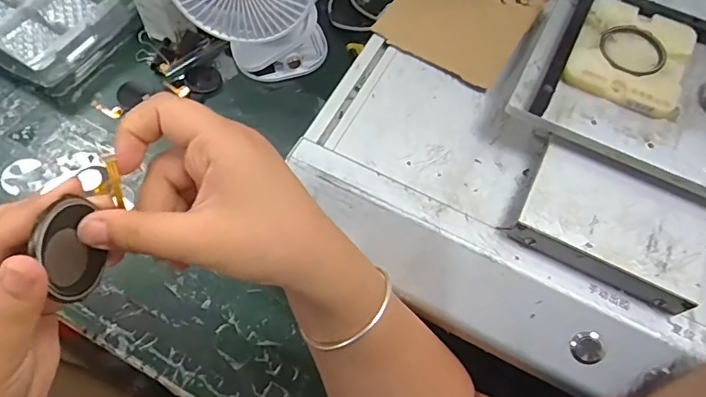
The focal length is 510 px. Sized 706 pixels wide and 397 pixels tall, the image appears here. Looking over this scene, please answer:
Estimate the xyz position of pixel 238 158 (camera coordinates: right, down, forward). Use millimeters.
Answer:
(-53, -18, 237)

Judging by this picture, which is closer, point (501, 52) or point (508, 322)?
point (508, 322)

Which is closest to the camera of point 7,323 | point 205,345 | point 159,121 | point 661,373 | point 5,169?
point 7,323

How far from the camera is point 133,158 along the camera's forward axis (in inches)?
9.62

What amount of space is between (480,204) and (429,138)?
64mm

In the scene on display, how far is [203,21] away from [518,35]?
12.13 inches

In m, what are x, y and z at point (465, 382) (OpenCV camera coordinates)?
(0.080, 0.132, 0.370)

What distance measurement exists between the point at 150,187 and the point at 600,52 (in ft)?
1.041

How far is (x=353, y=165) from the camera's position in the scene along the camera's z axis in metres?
0.383

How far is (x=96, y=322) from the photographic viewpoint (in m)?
0.464

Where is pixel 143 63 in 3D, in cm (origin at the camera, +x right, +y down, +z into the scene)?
(-24.7, -15.9, 60.0)

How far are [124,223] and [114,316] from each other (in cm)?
28.2

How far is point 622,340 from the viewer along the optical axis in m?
0.334

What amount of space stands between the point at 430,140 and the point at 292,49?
0.250 meters

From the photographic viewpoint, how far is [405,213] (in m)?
0.367

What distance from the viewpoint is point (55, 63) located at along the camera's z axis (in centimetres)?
54.3

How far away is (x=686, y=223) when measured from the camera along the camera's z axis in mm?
348

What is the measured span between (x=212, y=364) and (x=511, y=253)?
276 millimetres

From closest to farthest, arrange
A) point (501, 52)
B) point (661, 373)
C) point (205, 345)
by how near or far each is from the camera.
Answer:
point (661, 373) → point (501, 52) → point (205, 345)

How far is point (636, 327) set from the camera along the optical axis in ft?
1.102

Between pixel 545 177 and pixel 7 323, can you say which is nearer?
pixel 7 323

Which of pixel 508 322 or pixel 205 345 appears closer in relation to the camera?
pixel 508 322

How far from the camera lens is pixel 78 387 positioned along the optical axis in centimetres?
72.9
